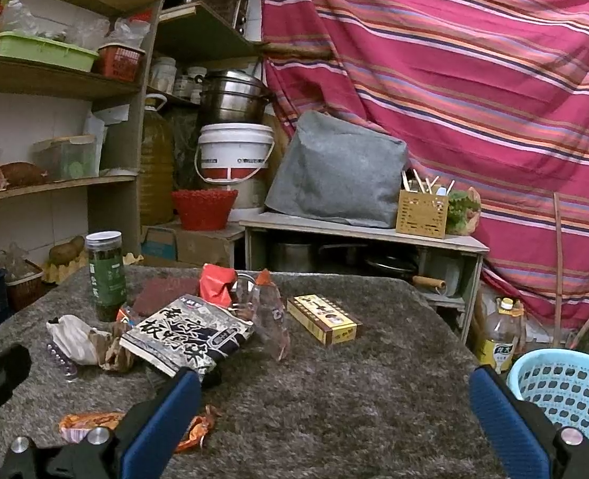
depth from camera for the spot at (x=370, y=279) Approximately 64.3 centimetres
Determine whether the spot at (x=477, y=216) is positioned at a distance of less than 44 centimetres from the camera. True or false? False
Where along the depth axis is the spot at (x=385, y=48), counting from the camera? Approximately 115.3 centimetres
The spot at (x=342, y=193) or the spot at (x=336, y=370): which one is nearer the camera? The spot at (x=336, y=370)
